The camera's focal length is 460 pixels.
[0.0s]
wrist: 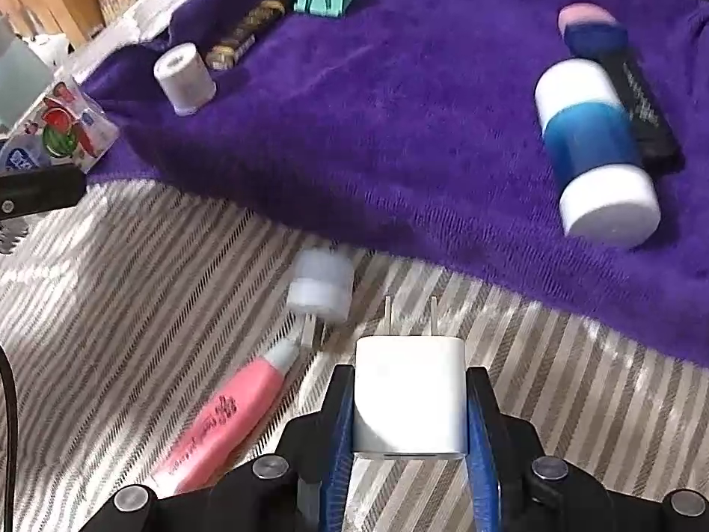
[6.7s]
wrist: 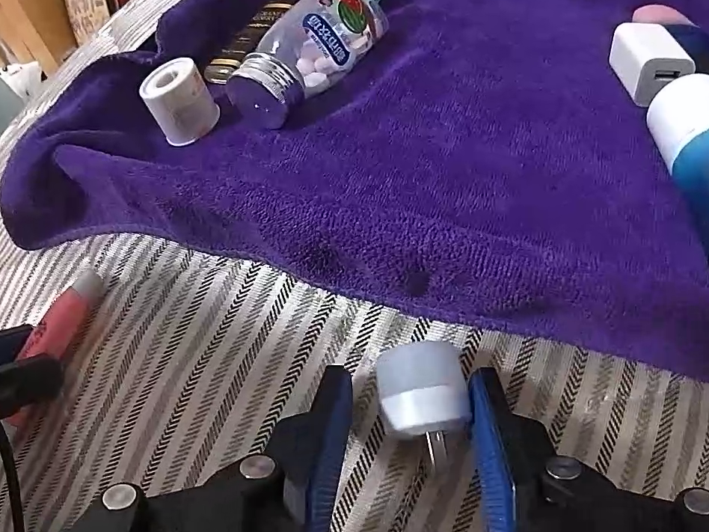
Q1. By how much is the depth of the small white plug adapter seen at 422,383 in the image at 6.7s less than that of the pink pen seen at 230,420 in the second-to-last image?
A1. 1.5 in

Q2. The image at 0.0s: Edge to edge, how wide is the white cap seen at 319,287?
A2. 0.9 in

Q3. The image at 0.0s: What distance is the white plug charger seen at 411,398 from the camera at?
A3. 4.0 in

